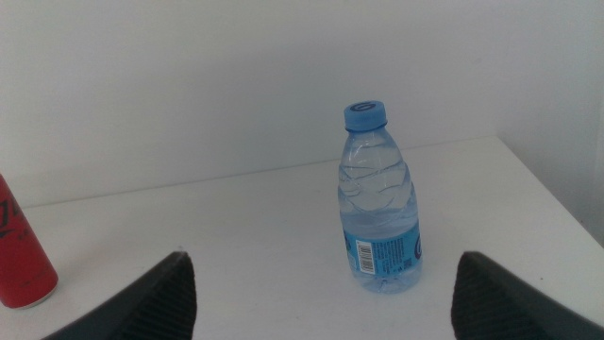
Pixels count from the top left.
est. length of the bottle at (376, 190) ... 162 mm
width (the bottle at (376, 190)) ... 60 mm
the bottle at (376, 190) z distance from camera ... 330 mm
